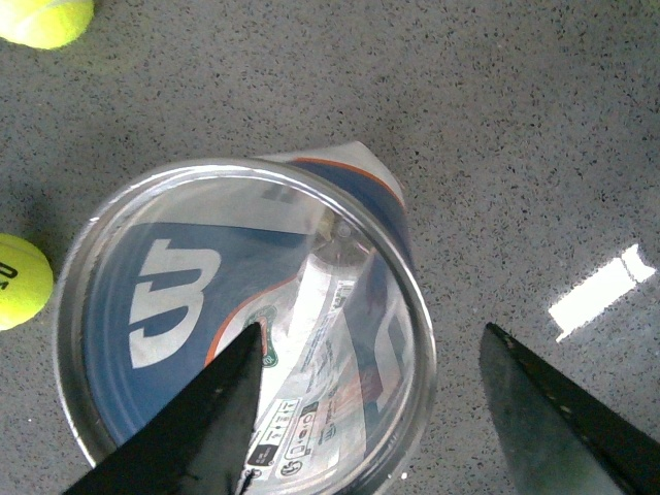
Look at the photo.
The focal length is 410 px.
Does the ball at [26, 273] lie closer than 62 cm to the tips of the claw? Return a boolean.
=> True
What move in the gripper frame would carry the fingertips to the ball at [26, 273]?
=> Left: 21.1 cm, down: 7.8 cm, forward: 15.1 cm
